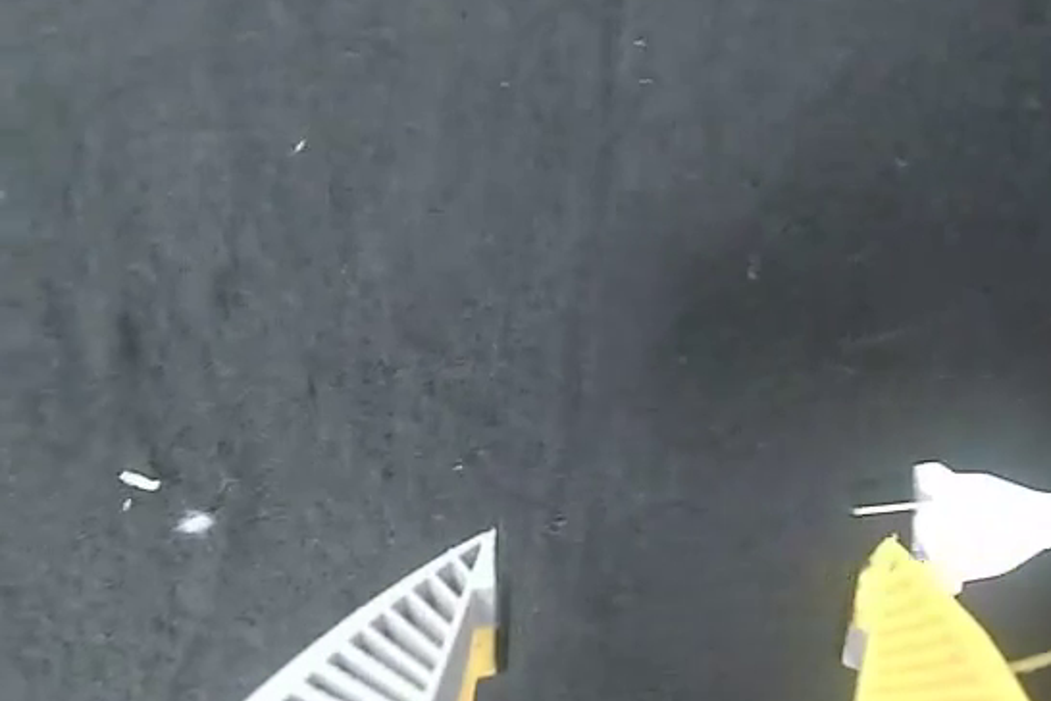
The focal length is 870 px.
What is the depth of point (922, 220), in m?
0.15
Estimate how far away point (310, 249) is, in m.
0.15
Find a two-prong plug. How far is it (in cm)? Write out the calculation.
Location: (1003, 520)
Edges: (985, 579), (1001, 478)
Apparent size = √((1001 - 985)² + (579 - 478)²) = 102 px
Real size ≈ 2.0 cm
Depth = focal length · real size / apparent size = 870 · 2.0 / 102 = 17.1 cm
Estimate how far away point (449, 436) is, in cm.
16.1
